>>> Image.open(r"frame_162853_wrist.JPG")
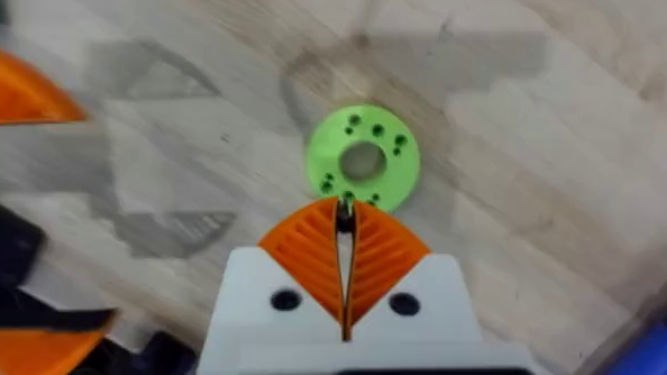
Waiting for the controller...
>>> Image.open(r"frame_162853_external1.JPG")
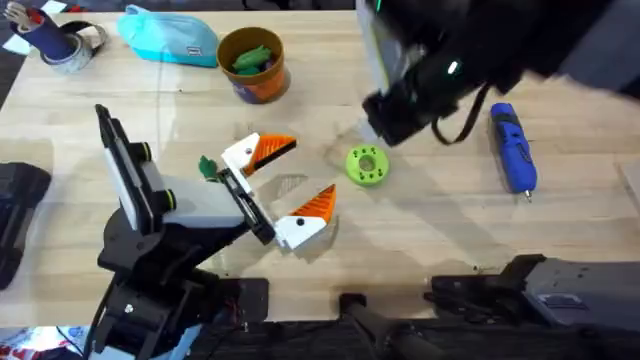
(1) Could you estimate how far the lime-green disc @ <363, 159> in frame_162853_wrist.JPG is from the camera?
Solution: About 13.1 inches.
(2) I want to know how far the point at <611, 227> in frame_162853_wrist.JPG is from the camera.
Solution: About 13.8 inches.
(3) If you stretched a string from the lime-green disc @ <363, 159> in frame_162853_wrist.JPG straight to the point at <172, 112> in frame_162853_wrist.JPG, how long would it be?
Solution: About 6.3 inches.
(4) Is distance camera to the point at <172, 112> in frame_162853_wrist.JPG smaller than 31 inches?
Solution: Yep.
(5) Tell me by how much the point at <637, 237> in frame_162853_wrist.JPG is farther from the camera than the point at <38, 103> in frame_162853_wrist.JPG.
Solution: About 7.5 inches.
